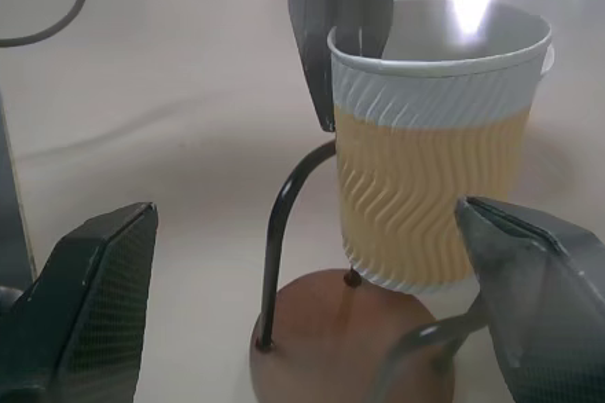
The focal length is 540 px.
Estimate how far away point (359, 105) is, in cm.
17.1
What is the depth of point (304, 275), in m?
0.314
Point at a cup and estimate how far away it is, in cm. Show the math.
Location: (432, 117)
Opposite edges: (337, 151), (521, 139)
Span in pixels = √((521 - 337)² + (151 - 139)²) = 184 px
Real span ≈ 5.9 cm
Distance = focal length × real span / span in pixels = 540 × 5.9 / 184 = 17.3 cm
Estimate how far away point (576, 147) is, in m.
0.396
